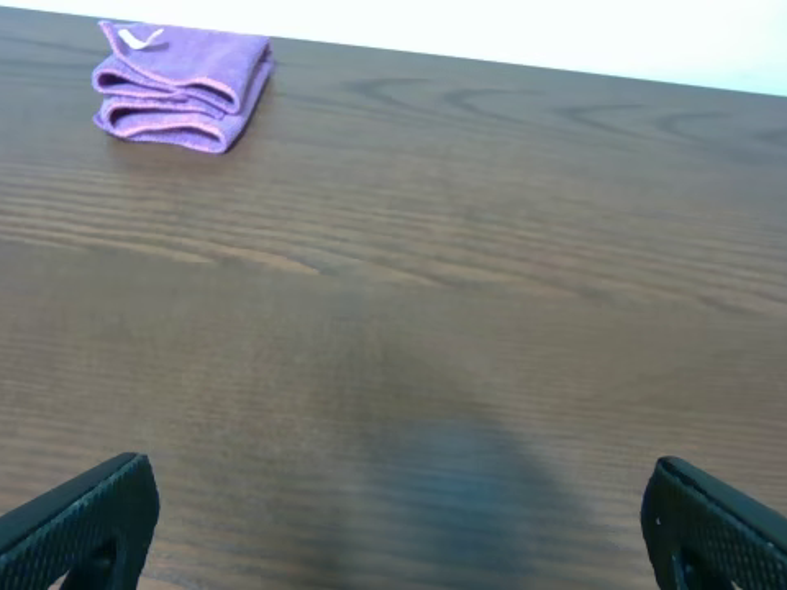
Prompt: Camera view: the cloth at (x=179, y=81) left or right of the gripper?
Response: left

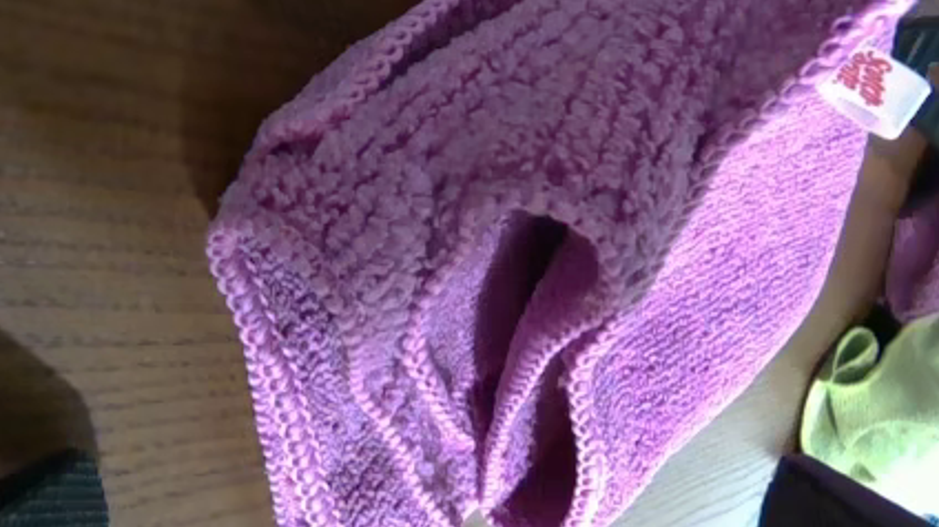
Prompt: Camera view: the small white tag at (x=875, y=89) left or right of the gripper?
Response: right

